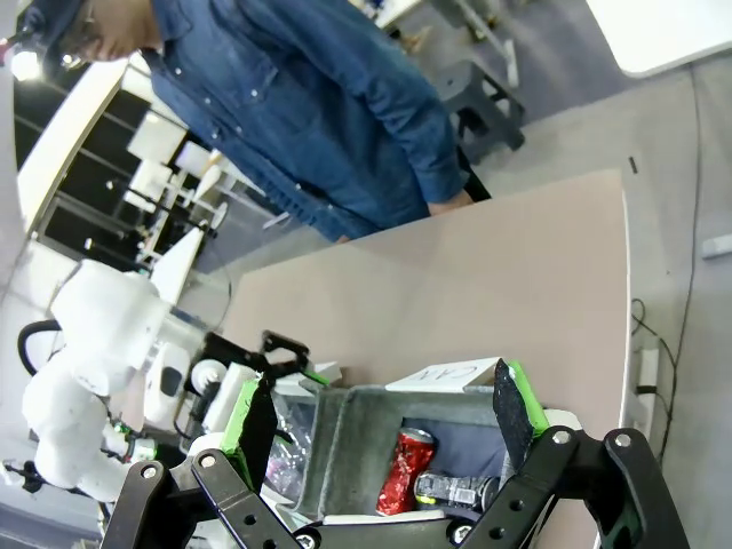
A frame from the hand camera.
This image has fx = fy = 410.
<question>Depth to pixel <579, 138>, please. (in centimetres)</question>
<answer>164 centimeters</answer>
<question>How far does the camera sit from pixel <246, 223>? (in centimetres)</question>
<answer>423 centimeters</answer>
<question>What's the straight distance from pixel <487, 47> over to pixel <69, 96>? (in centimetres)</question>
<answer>540 centimeters</answer>
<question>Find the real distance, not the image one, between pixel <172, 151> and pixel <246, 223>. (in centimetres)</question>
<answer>236 centimeters</answer>
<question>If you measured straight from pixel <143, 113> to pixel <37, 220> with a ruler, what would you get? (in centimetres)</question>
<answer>218 centimeters</answer>
